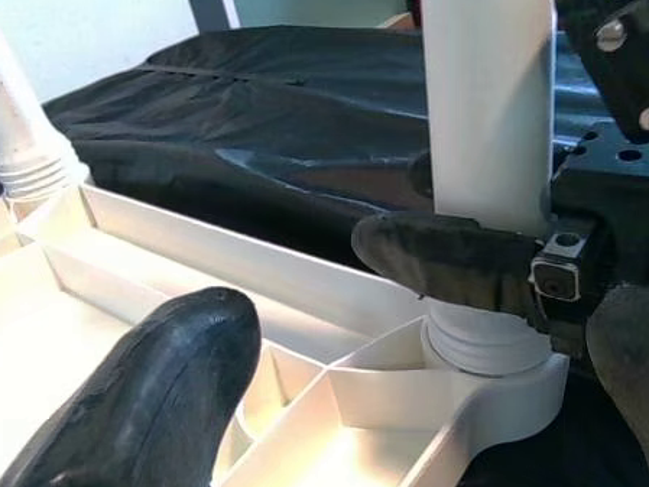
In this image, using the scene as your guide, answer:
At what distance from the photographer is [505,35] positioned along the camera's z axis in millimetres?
134

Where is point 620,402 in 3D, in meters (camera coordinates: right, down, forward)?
(0.047, 0.025, 0.088)

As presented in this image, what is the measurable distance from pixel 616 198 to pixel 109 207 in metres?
0.295

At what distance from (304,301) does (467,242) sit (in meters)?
0.116

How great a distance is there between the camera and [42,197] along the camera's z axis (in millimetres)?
373

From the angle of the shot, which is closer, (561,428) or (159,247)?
(561,428)

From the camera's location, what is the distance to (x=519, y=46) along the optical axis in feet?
0.443

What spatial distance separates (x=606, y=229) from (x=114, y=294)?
228 mm

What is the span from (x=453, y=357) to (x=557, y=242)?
0.201ft

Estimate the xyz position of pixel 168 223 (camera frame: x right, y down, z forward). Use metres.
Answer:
(-0.082, -0.010, 0.320)

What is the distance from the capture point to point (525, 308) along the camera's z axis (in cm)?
14.5

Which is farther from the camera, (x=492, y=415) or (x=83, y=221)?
(x=83, y=221)

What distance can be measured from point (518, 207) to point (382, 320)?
0.291 feet

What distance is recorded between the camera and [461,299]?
6.28 inches

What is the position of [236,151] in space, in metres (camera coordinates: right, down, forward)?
(-0.055, -0.058, 0.377)

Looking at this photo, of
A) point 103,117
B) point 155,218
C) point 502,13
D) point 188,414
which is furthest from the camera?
point 103,117

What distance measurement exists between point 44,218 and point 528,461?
0.304 metres

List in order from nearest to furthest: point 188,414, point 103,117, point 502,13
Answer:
point 188,414 < point 502,13 < point 103,117

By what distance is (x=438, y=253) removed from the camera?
0.516 ft

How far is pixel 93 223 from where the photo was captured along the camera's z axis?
14.55 inches

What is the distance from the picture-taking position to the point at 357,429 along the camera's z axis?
19.8 cm

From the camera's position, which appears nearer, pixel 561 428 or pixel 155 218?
pixel 561 428

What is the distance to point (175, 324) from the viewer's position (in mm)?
82
